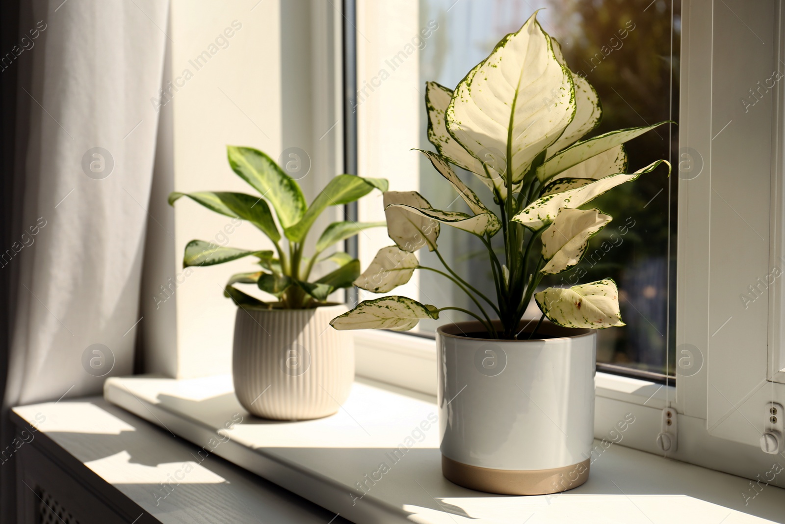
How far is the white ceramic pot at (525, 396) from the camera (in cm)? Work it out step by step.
Edges: (522, 319), (522, 494)
Physical span ~ 16.8 cm
Span in the image = 494 - 319 = 175 px
Focal length ~ 570 px
Depth = focal length * physical span / span in the image = 570 * 16.8 / 175 = 54.7 cm
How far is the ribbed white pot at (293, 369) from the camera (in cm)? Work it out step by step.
Edges: (232, 362), (354, 362)
Physical span ~ 17.5 cm
Span in the image = 354 - 232 = 122 px
Depth = focal length * physical span / span in the image = 570 * 17.5 / 122 = 81.8 cm
